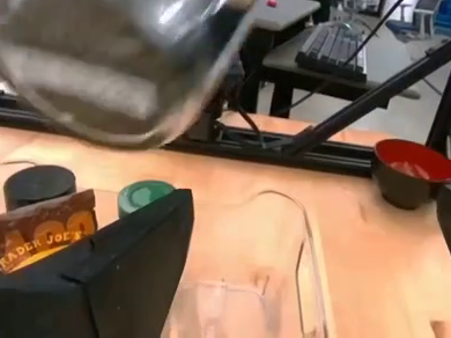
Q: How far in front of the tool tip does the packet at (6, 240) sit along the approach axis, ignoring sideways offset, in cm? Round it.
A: 9 cm.
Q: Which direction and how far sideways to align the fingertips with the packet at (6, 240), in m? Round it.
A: 0.18 m left.
